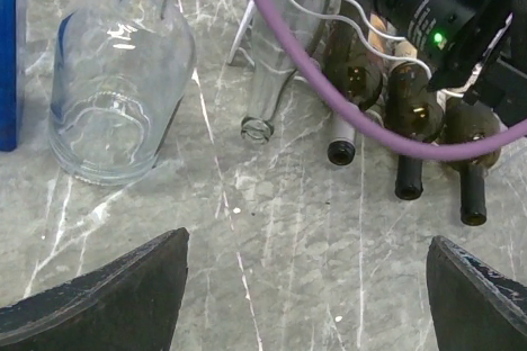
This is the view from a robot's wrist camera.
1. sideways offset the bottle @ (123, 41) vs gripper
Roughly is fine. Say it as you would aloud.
left thirteen centimetres
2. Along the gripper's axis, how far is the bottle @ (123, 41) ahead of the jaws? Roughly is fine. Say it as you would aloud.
nineteen centimetres
